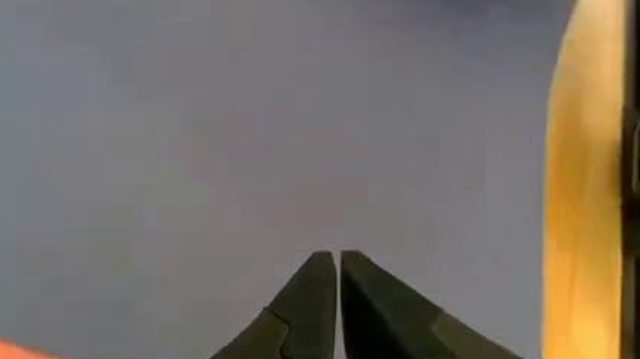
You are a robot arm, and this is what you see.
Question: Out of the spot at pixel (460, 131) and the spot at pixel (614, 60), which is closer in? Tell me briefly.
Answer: That's the spot at pixel (460, 131).

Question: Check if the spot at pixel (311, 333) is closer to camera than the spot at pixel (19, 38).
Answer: Yes

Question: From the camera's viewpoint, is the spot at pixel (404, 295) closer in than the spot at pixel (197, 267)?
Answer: Yes

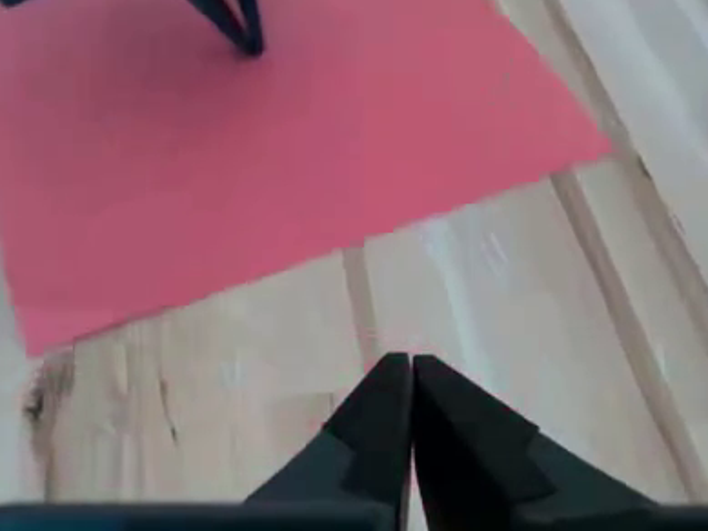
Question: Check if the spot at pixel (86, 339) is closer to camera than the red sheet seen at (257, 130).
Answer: Yes

